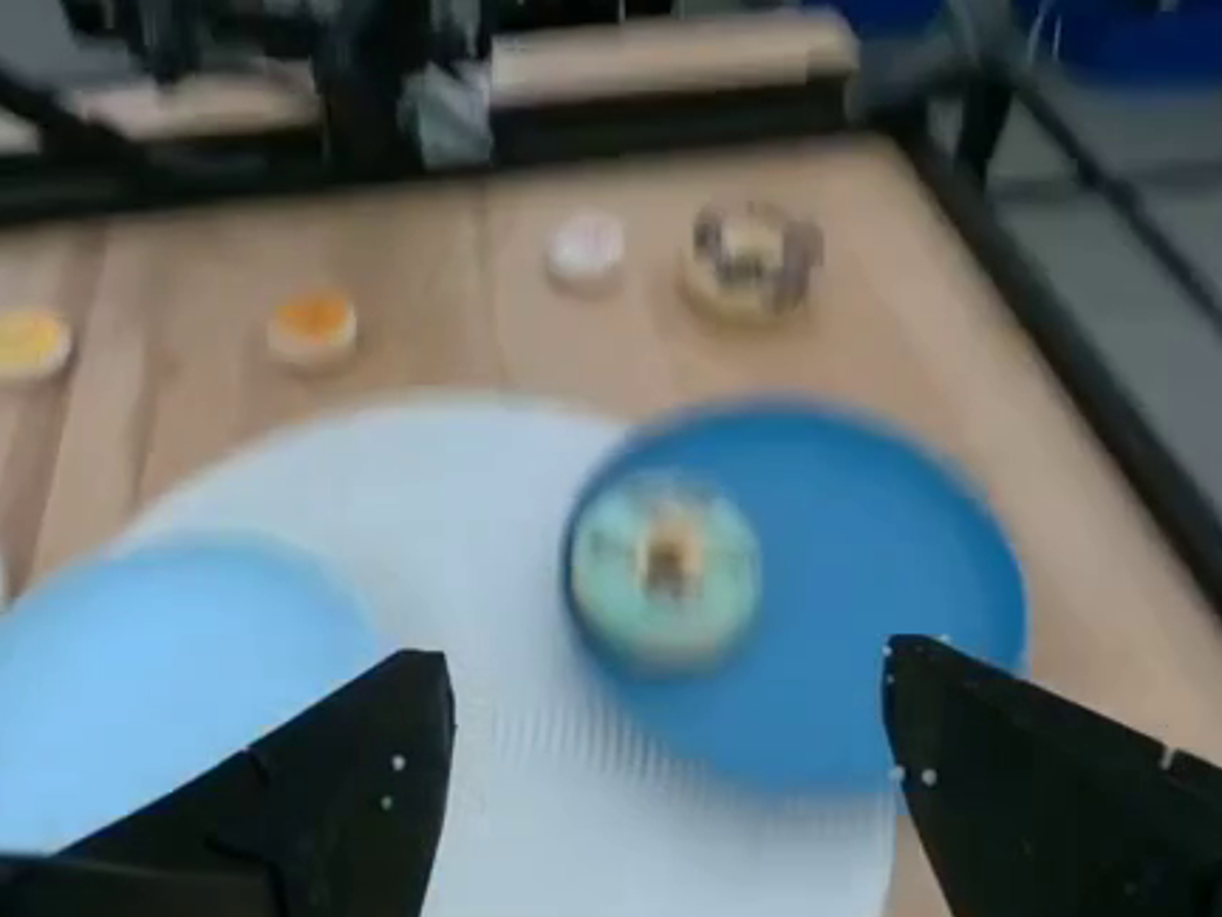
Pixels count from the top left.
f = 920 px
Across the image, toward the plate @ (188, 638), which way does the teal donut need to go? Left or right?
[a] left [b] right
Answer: a
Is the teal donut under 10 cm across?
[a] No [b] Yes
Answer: b
